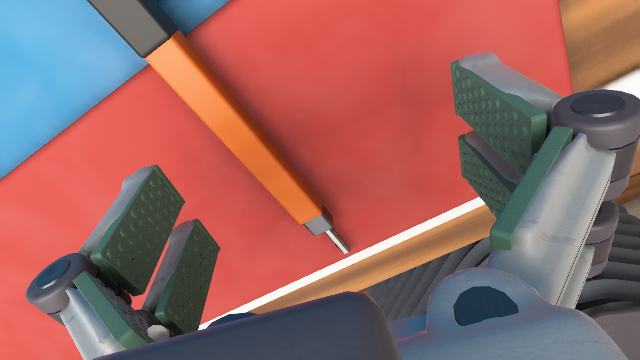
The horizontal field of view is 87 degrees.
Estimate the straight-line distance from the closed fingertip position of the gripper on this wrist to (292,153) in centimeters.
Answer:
5.1

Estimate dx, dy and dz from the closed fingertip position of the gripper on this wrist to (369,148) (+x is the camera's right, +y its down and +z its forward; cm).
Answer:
(2.8, -1.3, 4.9)

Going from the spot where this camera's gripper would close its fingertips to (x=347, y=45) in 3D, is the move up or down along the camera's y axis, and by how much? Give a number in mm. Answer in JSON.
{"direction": "up", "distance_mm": 57}

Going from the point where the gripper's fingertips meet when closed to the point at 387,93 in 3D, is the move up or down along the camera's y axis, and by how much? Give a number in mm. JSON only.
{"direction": "up", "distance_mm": 39}

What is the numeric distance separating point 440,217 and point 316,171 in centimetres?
9.7

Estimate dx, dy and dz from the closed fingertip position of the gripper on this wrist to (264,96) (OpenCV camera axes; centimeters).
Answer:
(-2.6, -3.6, 2.8)

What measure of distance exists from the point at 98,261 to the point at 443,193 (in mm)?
179

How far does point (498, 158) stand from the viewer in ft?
0.370

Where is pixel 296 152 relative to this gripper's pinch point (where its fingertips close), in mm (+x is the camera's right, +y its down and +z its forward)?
(-12, -11, 47)

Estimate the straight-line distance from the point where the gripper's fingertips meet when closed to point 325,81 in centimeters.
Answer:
5.0

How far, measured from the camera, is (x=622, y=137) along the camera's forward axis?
6.7 cm

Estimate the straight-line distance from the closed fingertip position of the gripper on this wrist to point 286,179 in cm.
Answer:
4.5

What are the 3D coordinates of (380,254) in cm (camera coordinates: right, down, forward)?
(4.6, 5.7, 25.8)

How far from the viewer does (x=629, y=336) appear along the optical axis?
0.359 m

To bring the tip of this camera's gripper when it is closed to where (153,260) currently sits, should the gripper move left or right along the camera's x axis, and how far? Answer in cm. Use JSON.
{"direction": "left", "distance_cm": 5.4}

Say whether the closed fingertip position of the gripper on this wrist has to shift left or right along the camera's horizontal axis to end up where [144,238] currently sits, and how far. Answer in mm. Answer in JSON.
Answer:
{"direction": "left", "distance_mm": 56}

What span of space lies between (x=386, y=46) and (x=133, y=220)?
0.411 feet

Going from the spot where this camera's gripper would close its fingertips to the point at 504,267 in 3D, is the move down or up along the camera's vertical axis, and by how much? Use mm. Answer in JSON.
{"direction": "down", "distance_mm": 19}

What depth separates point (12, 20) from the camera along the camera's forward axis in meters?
0.145

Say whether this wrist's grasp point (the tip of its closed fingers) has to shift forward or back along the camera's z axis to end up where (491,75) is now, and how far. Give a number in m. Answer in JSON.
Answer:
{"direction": "back", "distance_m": 0.040}
